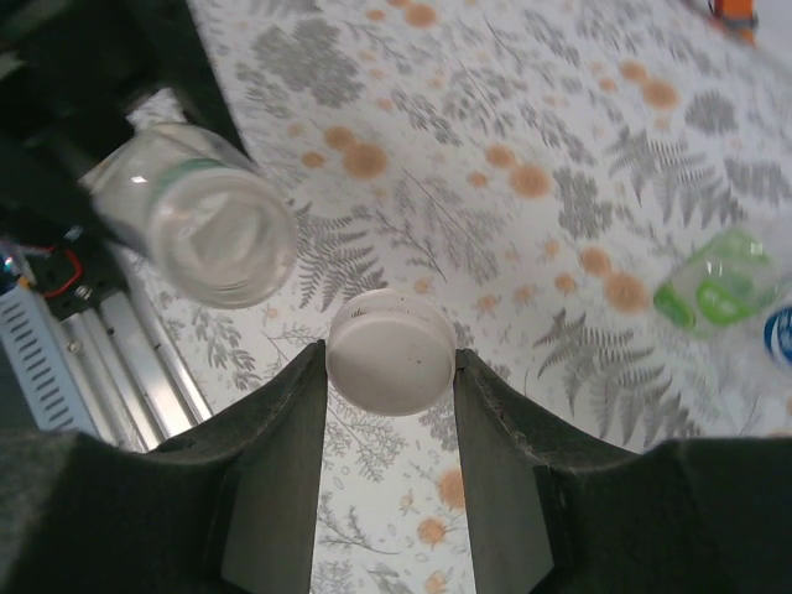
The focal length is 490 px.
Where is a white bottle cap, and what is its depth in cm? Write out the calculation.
Location: (390, 349)
Edges: (379, 413), (403, 293)
Apparent span = √((403 - 379)² + (413 - 293)²) = 122 px
Physical span ≈ 3.7 cm
Depth = focal length · physical span / apparent span = 490 · 3.7 / 122 = 14.9 cm
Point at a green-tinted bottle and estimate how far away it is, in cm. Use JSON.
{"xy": [724, 285], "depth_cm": 35.5}
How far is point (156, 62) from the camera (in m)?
0.207
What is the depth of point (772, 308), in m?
0.439
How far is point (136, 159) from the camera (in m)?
0.178
